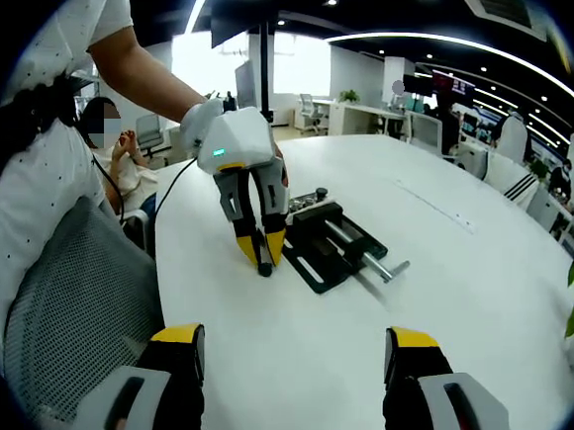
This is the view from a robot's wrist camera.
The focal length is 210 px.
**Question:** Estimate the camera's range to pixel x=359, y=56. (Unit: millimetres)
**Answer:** 4137 millimetres.

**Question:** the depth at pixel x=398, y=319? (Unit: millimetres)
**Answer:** 206 millimetres.

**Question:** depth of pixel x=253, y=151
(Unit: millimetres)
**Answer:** 188 millimetres.

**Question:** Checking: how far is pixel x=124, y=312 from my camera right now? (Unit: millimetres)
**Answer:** 176 millimetres.

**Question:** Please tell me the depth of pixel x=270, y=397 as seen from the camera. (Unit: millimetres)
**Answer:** 140 millimetres.

